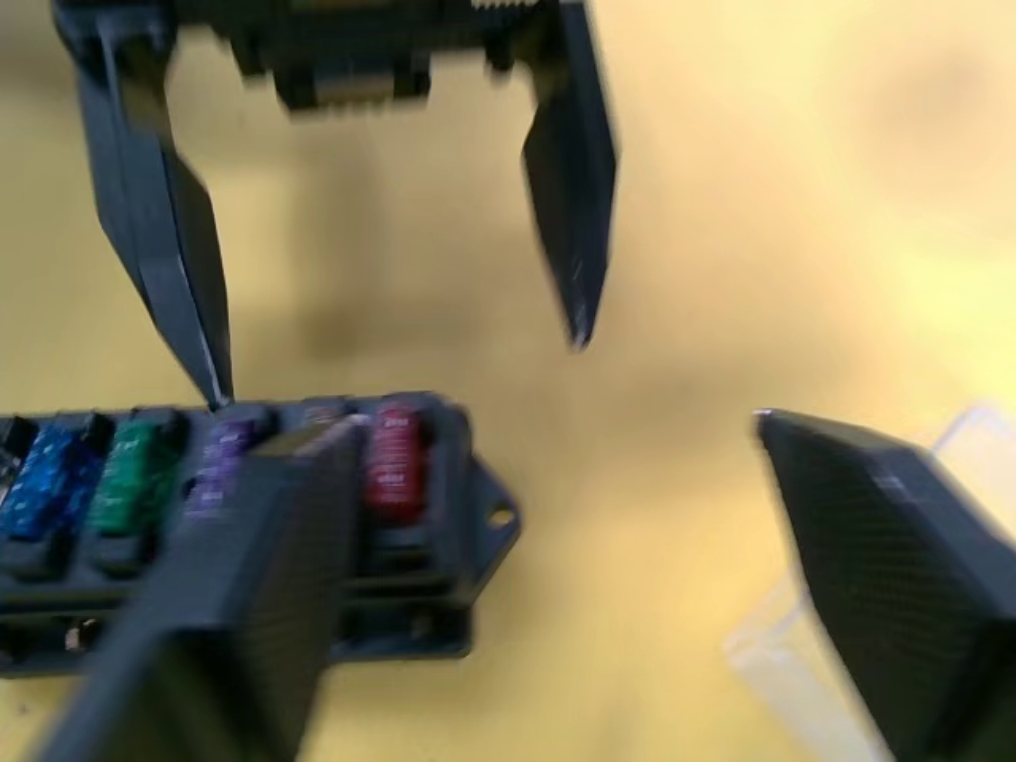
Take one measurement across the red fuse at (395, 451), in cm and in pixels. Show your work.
Physical span ≈ 2.2 cm
Opposite edges: (395, 404), (395, 523)
Span in the image = 523 - 404 = 119 px
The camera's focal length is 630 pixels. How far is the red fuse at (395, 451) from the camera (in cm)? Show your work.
Distance from the camera = focal length × physical span / span in the image = 630 × 2.2 / 119 = 11.6 cm
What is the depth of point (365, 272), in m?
0.175
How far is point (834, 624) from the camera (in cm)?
8.2
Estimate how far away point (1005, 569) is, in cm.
6.1
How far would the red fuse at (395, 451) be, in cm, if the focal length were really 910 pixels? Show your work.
Distance from the camera = focal length × physical span / span in the image = 910 × 2.2 / 119 = 16.8 cm
